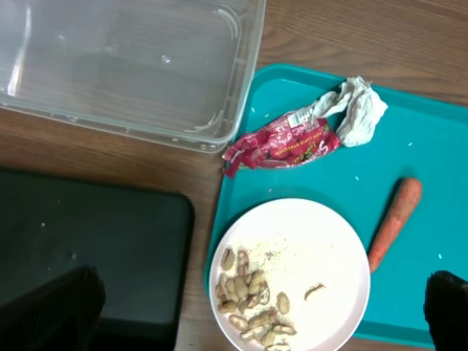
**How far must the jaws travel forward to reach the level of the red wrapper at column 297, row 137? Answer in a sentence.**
The approach depth from the fingertips to the red wrapper at column 297, row 137 is about 11.7 inches.

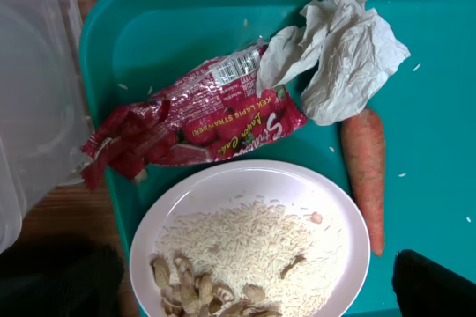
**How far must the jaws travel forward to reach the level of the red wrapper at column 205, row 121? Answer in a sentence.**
The approach depth from the fingertips to the red wrapper at column 205, row 121 is about 4.1 inches.

